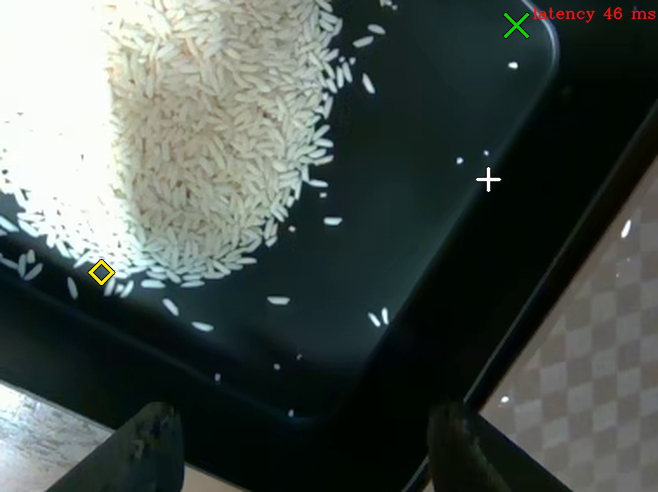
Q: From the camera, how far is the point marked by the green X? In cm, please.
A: 19.6 centimeters.
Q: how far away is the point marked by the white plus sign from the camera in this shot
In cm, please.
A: 20.4 centimeters.
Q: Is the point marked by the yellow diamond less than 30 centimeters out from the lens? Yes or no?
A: Yes.
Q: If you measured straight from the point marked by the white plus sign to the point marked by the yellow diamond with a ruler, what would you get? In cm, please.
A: 13.4 centimeters.
